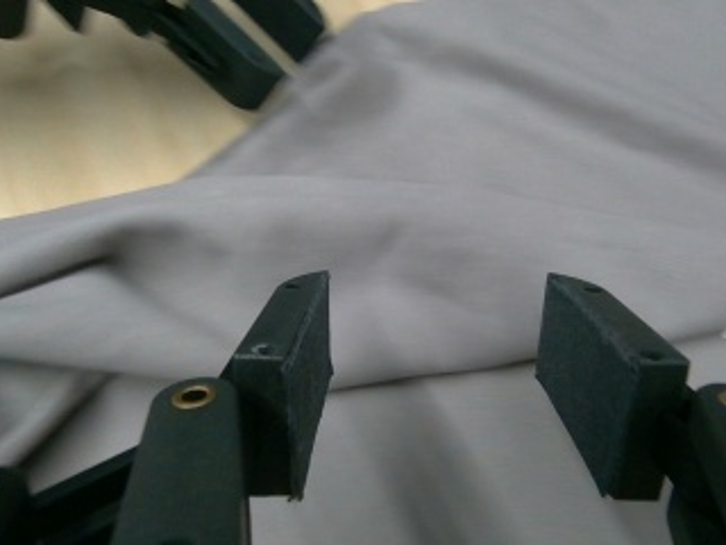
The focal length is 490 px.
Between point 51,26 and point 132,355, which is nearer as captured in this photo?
point 132,355

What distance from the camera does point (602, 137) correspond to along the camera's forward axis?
192 mm

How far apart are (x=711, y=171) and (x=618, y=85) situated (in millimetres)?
56

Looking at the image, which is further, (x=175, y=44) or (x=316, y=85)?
(x=316, y=85)

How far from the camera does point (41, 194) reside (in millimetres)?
204

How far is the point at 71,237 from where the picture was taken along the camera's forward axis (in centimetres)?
14.4

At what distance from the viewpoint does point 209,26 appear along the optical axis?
16.3 cm

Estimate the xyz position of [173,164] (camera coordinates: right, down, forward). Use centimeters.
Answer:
(-7.8, -4.4, 20.6)

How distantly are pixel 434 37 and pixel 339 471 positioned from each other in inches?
7.93

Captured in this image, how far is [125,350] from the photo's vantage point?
0.130 m

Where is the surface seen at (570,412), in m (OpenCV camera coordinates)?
(0.034, 0.023, 0.080)

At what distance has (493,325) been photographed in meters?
0.134

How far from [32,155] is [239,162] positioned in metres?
0.092

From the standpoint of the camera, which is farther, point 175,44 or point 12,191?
point 12,191

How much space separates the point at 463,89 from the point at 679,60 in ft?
0.324

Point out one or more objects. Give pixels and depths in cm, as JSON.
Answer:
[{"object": "cloth", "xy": [588, 137], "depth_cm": 19.3}]

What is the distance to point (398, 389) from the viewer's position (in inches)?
5.72

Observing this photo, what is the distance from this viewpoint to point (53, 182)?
207mm
